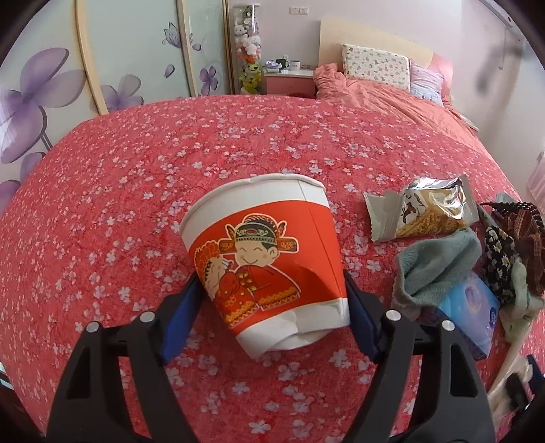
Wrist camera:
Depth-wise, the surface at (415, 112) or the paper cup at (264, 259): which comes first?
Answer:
the paper cup at (264, 259)
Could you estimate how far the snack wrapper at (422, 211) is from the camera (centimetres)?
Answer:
approximately 13.3 centimetres
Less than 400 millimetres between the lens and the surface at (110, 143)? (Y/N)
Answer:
Y
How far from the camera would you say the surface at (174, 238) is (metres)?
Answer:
approximately 0.143 metres
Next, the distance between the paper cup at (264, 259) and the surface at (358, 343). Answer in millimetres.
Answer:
approximately 57 millimetres
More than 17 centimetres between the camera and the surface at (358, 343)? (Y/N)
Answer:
N
